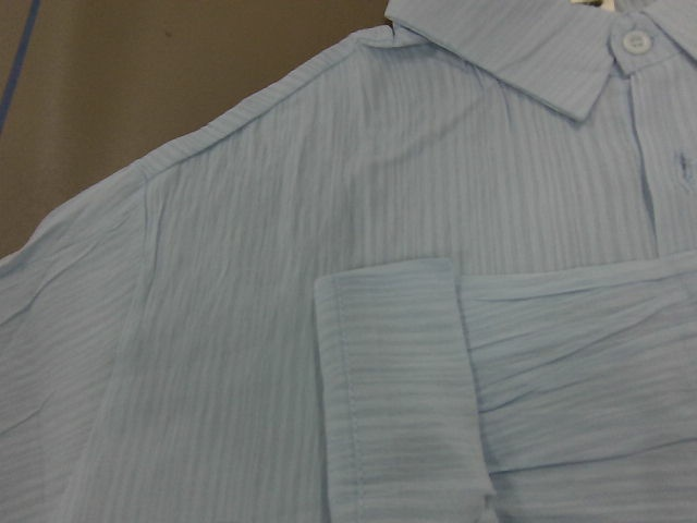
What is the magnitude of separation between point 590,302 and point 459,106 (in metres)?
0.11

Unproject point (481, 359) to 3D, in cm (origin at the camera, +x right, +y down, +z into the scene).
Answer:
(5.2, 3.9, 19.8)

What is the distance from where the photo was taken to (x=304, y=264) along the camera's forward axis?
0.23m

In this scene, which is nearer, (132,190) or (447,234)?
(447,234)

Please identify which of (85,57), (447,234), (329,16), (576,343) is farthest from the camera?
(85,57)

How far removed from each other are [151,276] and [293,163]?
0.09m

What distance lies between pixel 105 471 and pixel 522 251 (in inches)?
8.03

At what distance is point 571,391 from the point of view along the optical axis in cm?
18.6

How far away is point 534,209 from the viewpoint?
21.6cm

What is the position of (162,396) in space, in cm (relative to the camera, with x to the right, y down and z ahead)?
(-8.4, 6.1, 22.7)

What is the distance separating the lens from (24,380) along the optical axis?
0.819ft

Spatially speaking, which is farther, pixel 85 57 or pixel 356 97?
pixel 85 57

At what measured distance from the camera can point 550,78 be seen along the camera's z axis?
0.23 m

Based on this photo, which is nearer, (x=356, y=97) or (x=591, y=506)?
(x=591, y=506)

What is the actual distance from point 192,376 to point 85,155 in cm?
16.0

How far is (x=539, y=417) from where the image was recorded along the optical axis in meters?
0.18

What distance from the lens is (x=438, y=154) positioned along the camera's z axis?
0.24 m

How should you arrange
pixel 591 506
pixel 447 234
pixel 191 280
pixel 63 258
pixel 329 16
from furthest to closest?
1. pixel 329 16
2. pixel 63 258
3. pixel 191 280
4. pixel 447 234
5. pixel 591 506

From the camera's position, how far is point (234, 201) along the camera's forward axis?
0.26 m

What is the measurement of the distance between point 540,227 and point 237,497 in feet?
0.55

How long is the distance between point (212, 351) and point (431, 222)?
0.377ft

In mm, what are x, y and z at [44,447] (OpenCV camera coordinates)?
(-142, 87, 233)

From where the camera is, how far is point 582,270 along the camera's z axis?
20.1 cm
